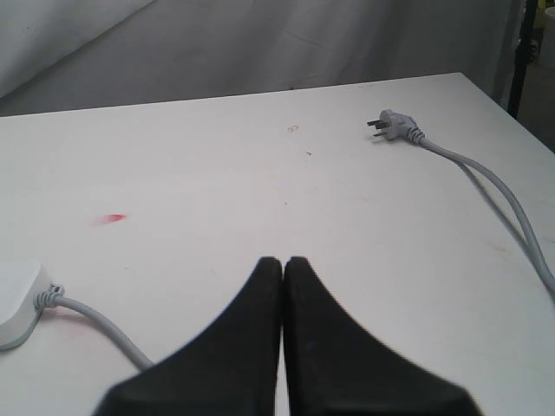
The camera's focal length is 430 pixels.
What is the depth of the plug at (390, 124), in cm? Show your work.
Real size: about 6.0 cm
Opposite edges: (373, 120), (423, 134)
Apparent size = sqrt((423 - 373)^2 + (134 - 120)^2) = 52 px
Depth = focal length * real size / apparent size = 430 * 6.0 / 52 = 49.6 cm
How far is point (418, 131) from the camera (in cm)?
49.8
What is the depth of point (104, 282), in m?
0.361
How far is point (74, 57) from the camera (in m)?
0.877
